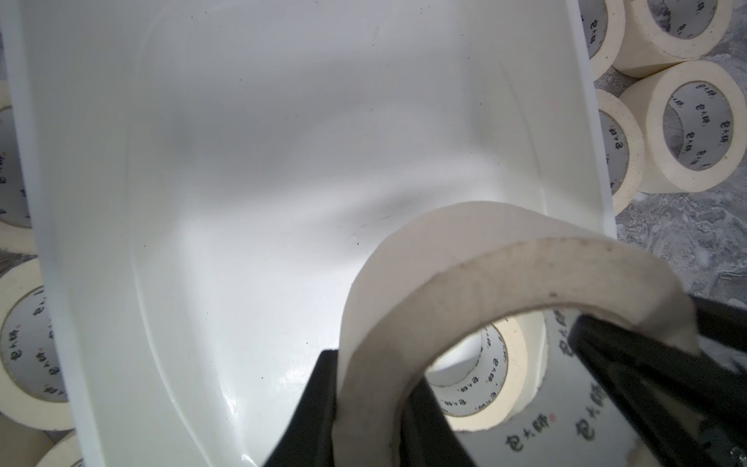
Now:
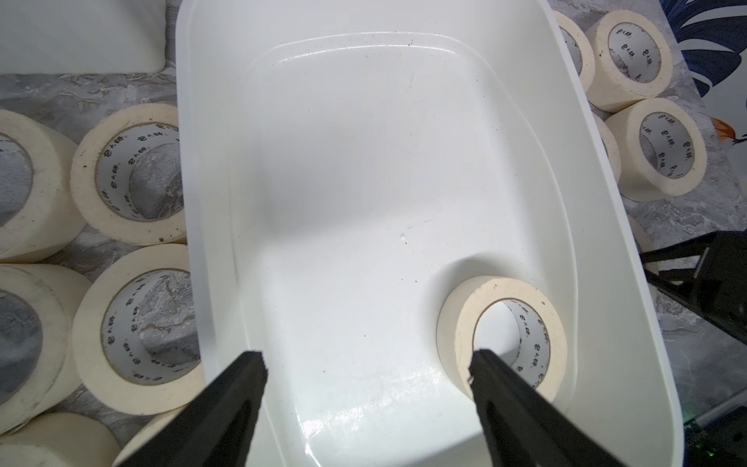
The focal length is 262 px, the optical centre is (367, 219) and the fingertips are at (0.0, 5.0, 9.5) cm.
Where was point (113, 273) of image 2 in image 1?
[3, 287]
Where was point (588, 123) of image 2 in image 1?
[586, 99]
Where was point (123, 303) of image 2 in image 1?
[27, 314]
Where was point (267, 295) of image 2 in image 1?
[195, 299]
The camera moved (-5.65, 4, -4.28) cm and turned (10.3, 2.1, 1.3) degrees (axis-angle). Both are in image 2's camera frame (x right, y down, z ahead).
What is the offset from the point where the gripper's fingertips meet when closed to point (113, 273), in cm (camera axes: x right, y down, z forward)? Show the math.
In image 1: (3, 287)
Lens distortion: small
Corrected for the turn = (3, 287) rotated by (-10.3, -2.1, -1.3) degrees = (-53, 356)
Disparity in x = -53 - 113 = -166 px
Pixels from centre = -53 - 367 = -420 px
Depth = (focal length × move right - pixels from centre × move ahead) / disparity = (262 × (-5.65) - (-420) × (-4.28)) / (-166) = (-1480.3 - 1797.6) / (-166) = -3277.9 / (-166) = 19.7 cm
Right of the camera ≈ -19.2 cm
Down from the camera ≈ 3.9 cm
Offset = (right, down, depth) - fingertips = (-19.2, 3.9, 19.7) - (0.0, 5.0, 9.5) = (-19.2, -1.1, 10.2) cm
Would closing now pinch that exact spot? no
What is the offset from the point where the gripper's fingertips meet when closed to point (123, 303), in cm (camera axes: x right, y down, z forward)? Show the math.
In image 1: (27, 314)
Lens distortion: small
Corrected for the turn = (27, 314) rotated by (-10.3, -2.1, -1.3) degrees = (-32, 388)
Disparity in x = -32 - 123 = -155 px
Pixels from centre = -32 - 367 = -399 px
Depth = (focal length × move right - pixels from centre × move ahead) / disparity = (262 × (-5.65) - (-399) × (-4.28)) / (-155) = (-1480.3 - 1707.72) / (-155) = -3188.02 / (-155) = 20.6 cm
Right of the camera ≈ -19.3 cm
Down from the camera ≈ 6.2 cm
Offset = (right, down, depth) - fingertips = (-19.3, 6.2, 20.6) - (0.0, 5.0, 9.5) = (-19.3, 1.2, 11.1) cm
Would closing now pinch that exact spot? no
